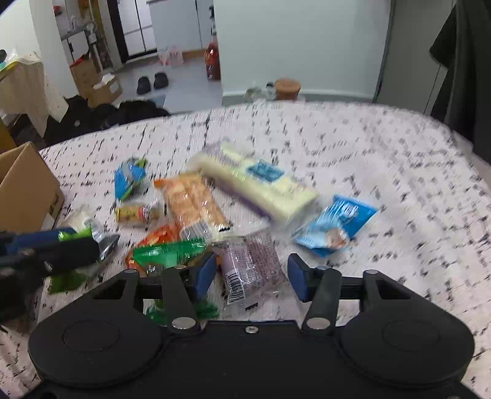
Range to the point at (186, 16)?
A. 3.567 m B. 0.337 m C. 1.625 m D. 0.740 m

C

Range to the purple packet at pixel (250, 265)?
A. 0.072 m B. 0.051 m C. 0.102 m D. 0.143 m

D

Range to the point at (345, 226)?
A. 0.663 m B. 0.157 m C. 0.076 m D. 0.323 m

B

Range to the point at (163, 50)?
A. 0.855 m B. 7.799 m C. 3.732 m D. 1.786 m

D

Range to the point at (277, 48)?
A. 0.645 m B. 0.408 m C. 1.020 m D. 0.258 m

C

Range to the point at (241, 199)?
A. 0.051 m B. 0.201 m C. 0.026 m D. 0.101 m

B

